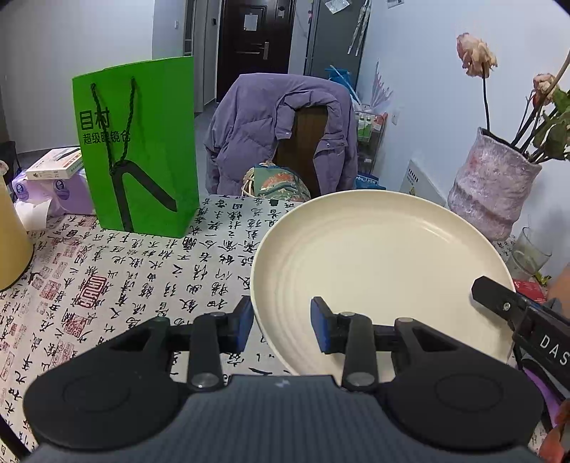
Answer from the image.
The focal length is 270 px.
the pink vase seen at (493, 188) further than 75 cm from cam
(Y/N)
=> N
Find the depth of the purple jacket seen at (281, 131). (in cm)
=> 96.1 cm
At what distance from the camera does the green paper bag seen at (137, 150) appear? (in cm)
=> 32.4 cm
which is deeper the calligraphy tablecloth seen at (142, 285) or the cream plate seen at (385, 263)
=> the calligraphy tablecloth
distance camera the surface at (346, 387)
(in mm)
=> 60 mm
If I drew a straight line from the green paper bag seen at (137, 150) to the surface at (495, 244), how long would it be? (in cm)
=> 76.2 cm
